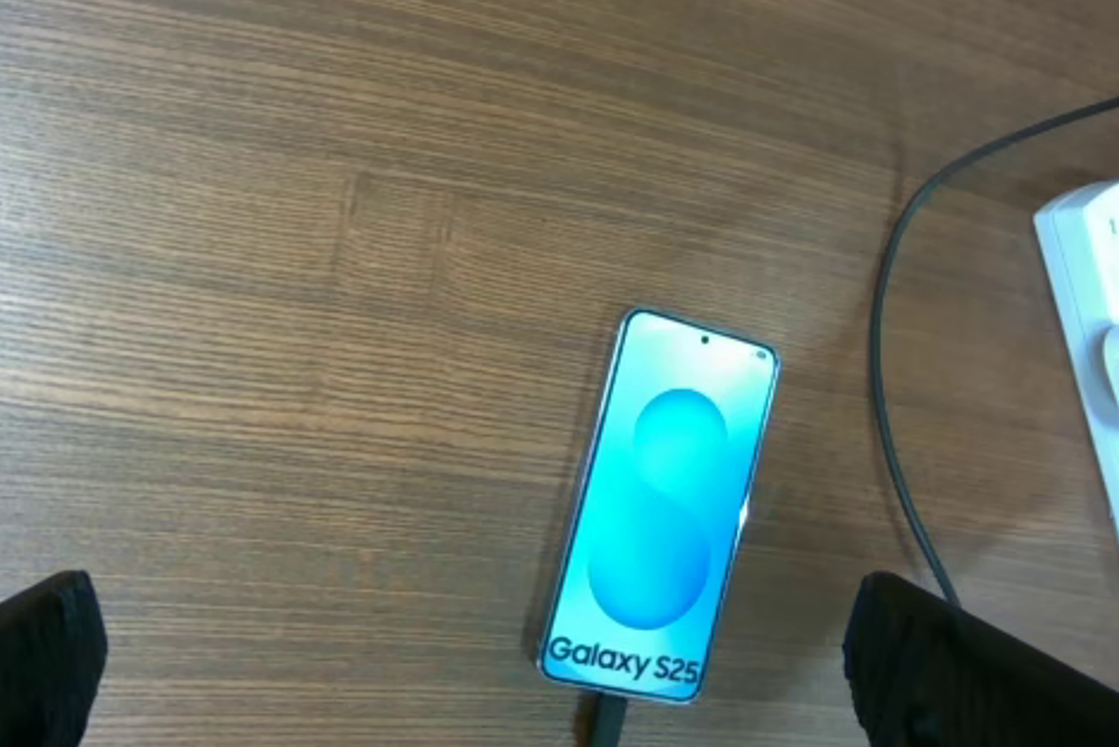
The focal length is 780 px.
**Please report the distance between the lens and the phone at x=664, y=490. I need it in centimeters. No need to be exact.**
Around 30 cm.

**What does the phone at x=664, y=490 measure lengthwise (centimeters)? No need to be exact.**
close to 14 cm

